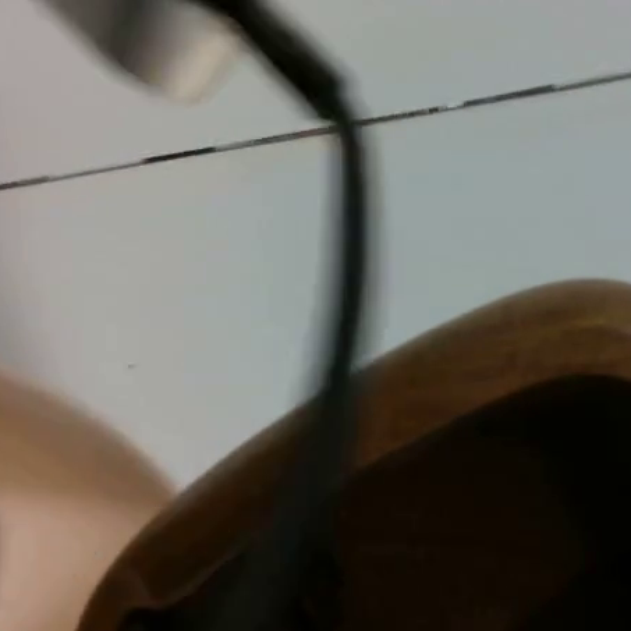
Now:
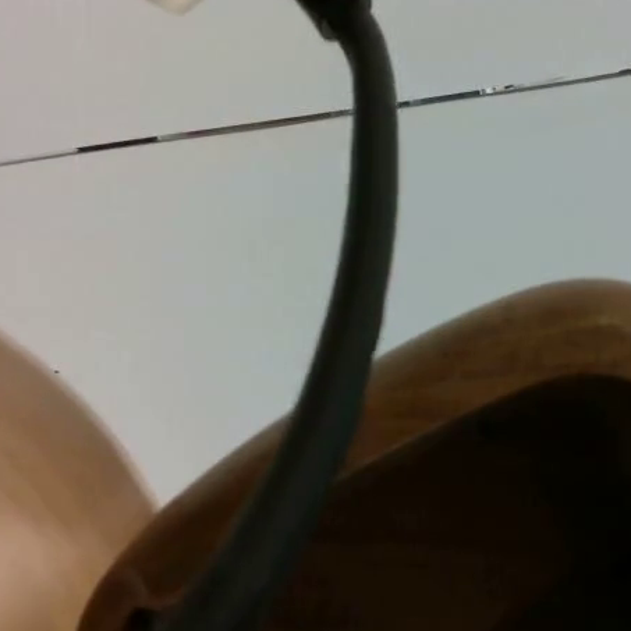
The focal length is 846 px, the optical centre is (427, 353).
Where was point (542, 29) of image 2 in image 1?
[575, 36]
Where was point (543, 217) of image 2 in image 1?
[580, 218]
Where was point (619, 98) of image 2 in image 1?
out of view
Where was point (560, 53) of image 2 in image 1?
[593, 58]
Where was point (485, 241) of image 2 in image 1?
[524, 242]
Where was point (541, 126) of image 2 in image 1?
[576, 129]
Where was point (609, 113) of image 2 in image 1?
out of view
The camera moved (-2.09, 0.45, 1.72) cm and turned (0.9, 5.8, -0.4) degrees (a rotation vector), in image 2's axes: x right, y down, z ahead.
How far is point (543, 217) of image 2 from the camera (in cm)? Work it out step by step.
Same point in image 1: (580, 218)
Lens distortion: small
Corrected for the turn = (580, 218) rotated by (-0.9, -5.8, 0.4) degrees = (493, 234)
Parallax in x = 493 - 543 = -50 px
Pixels from centre = 493 - 427 = 66 px
Depth = (focal length * move right - pixels from centre * move ahead) / parallax = (846 * (-2.09) - 66 * 1.72) / (-50) = (-1768.14 - 113.52) / (-50) = -1881.66 / (-50) = 37.6 cm
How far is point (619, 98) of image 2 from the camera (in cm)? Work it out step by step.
Same point in image 1: out of view, so can't triangulate
Depth by eye ≈ 35.2 cm
